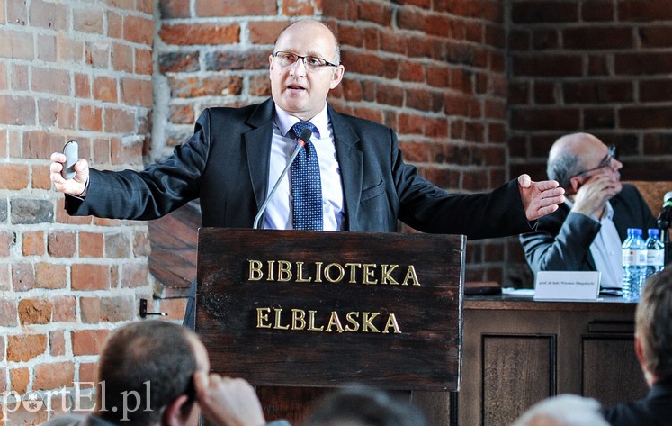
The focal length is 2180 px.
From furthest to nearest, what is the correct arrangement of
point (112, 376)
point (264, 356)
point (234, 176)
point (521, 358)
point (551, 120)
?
point (551, 120)
point (521, 358)
point (234, 176)
point (264, 356)
point (112, 376)

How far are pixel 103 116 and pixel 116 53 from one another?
25cm

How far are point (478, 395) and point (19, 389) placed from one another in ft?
4.82

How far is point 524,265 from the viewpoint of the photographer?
33.2ft

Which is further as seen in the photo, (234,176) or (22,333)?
(22,333)

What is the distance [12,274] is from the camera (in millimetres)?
6965

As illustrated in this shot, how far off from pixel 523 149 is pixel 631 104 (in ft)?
1.80

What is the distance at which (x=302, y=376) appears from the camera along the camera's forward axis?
477cm

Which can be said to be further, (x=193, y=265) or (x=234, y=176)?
(x=193, y=265)

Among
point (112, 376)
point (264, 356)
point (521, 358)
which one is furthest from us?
point (521, 358)

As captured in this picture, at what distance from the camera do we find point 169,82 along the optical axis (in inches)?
314

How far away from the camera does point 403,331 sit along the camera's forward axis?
472 centimetres

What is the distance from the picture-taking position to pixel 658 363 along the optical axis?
3358 mm

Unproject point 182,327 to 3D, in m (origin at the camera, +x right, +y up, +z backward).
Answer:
(-0.22, -0.16, -3.14)

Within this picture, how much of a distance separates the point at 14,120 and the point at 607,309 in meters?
1.98

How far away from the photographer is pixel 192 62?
793cm

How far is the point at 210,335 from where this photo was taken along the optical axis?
189 inches

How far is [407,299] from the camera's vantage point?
471 centimetres

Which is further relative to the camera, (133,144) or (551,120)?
(551,120)

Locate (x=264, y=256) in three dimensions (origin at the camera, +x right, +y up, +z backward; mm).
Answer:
(-156, -94, -4781)

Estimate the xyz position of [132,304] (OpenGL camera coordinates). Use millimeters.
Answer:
(-723, -326, -7770)

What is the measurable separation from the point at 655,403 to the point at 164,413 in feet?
2.49

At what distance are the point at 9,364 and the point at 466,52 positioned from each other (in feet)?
10.7
